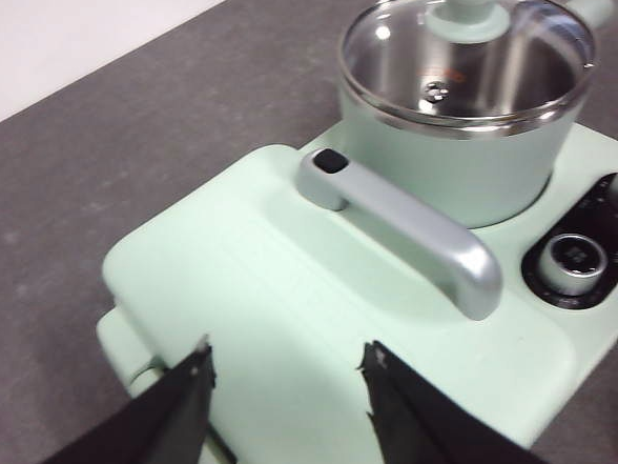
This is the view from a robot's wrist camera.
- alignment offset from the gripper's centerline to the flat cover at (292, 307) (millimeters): right: 1; down: 59
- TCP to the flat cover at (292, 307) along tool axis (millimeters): 138
